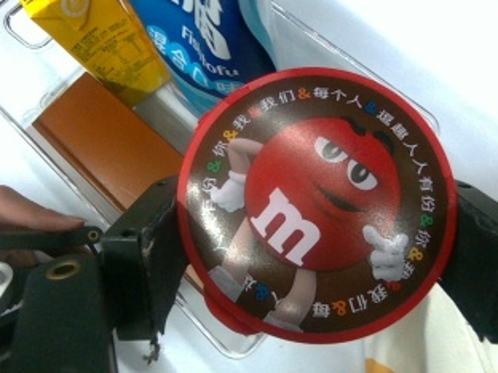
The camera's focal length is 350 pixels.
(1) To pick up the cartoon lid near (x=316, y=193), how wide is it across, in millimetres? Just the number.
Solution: 65
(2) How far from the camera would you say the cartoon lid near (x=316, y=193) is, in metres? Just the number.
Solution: 0.08
